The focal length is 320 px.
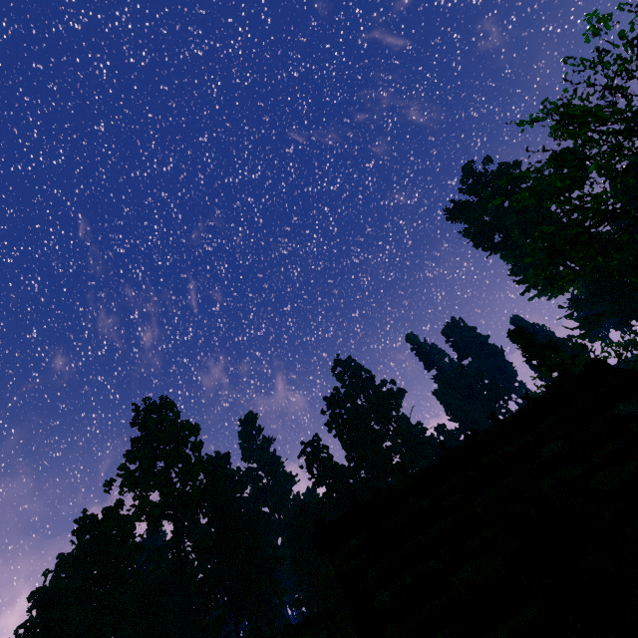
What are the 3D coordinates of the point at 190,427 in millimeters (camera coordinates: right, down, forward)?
(-24985, 21096, 62219)

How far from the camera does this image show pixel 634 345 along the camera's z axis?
969 inches

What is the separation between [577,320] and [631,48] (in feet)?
246

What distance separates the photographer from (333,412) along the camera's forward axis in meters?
71.5

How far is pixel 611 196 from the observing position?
10852mm

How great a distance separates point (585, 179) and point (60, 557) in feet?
313

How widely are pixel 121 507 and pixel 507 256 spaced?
9628 centimetres

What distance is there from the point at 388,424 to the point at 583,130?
249 ft

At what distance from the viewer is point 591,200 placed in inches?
433

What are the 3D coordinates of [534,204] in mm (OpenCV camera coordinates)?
(41778, -22095, 61750)

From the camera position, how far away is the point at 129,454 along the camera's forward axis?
58.5m

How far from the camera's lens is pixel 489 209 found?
252ft

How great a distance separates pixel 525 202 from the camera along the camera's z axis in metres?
16.0

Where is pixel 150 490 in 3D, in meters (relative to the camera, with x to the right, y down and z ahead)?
(-31.15, 31.70, 58.81)

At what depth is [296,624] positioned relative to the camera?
2253 centimetres

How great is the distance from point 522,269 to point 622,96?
73518 millimetres

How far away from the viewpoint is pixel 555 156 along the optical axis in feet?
45.0
